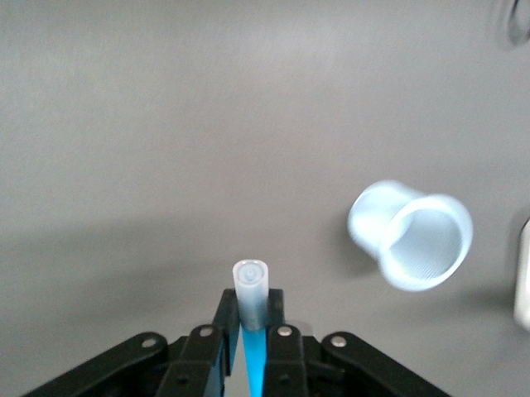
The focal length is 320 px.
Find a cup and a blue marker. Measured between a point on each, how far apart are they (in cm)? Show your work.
Cup: pixel (416, 233), depth ≈ 38.1 cm
Blue marker: pixel (251, 272), depth ≈ 14.3 cm
Offset across the image ≈ 18.6 cm
Depth offset = 38.1 − 14.3 = 23.8 cm
Straight-line distance = √(offset across the image² + depth offset²) = √(18.6² + 23.8²) = 30.2 cm
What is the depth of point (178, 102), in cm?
33.4
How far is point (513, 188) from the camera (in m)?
0.415
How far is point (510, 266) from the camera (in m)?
0.441
